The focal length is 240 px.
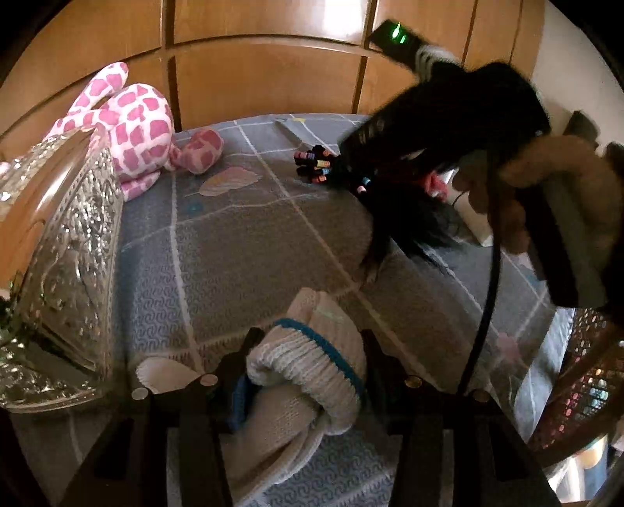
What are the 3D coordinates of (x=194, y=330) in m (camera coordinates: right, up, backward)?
(-0.065, -0.033, -0.122)

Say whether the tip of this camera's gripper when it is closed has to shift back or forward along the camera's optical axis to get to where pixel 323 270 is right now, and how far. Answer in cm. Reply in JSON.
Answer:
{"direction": "forward", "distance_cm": 3.0}

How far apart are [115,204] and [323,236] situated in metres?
0.17

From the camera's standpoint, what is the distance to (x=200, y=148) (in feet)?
0.67

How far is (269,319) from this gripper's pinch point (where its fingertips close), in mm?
24

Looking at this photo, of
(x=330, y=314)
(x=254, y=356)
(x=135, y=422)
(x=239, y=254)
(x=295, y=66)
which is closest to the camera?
(x=135, y=422)

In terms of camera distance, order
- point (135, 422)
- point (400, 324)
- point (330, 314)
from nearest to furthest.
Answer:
point (135, 422) < point (330, 314) < point (400, 324)

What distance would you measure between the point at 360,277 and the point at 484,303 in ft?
0.36

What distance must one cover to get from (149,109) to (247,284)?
0.17 meters

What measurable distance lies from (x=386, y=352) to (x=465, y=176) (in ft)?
0.38

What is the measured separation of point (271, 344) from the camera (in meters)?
0.09

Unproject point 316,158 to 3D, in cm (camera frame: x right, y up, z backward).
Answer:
(0.6, 10.9, -21.2)

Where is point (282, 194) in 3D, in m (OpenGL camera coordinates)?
(-0.025, 0.072, -0.213)

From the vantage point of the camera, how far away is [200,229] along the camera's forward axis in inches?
6.82

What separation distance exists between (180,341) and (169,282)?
0.04 m

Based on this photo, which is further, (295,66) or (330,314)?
(295,66)

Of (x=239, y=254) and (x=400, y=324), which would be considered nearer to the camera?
(x=400, y=324)

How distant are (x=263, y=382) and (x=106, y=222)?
13.3cm

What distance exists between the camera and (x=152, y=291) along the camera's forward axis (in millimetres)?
133

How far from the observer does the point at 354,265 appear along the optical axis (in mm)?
166

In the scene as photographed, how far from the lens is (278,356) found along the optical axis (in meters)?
0.08

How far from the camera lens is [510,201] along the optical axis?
88 millimetres

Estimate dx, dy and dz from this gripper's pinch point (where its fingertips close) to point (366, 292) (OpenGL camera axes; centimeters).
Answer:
(3.7, 2.2, -2.2)

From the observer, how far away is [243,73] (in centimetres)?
30.5

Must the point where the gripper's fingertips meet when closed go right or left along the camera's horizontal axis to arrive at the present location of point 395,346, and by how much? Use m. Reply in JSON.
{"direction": "right", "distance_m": 0.050}

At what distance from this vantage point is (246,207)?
7.70 inches

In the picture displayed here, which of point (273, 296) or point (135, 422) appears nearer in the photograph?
point (135, 422)
